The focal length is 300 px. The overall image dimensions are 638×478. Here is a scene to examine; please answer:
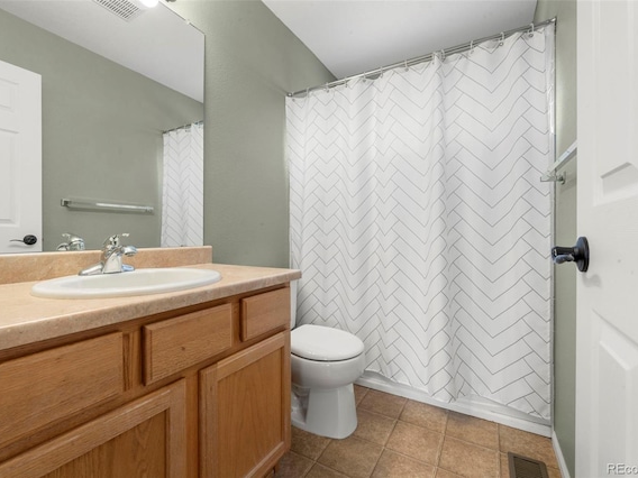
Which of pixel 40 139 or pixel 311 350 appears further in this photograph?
pixel 311 350

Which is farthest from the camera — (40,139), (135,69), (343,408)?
(343,408)

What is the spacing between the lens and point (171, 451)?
0.77 metres

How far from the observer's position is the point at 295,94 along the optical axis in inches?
82.9

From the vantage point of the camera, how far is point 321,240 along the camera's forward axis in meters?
2.04

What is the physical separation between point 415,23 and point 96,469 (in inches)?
101

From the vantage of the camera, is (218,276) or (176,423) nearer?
(176,423)

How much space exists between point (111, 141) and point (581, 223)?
1516mm

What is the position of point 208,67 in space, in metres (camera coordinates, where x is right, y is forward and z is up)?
(-0.57, 1.56, 0.89)

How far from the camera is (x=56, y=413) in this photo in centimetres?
56

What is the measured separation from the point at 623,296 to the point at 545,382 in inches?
54.8

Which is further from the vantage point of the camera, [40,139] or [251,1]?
[251,1]

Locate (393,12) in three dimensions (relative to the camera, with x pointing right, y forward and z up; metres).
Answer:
(0.47, 1.88, 1.42)

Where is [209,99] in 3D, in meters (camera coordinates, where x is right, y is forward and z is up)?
(-0.56, 1.55, 0.72)

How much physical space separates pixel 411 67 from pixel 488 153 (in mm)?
671

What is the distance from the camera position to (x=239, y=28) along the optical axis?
1.72m

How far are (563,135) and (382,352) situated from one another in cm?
146

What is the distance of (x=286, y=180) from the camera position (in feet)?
7.01

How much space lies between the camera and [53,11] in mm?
1013

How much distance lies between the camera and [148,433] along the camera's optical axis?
73 centimetres

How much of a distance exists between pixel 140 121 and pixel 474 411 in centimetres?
222

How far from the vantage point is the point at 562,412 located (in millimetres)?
1315

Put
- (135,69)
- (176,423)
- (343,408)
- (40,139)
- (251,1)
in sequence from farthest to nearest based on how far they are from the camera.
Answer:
(251,1) → (343,408) → (135,69) → (40,139) → (176,423)
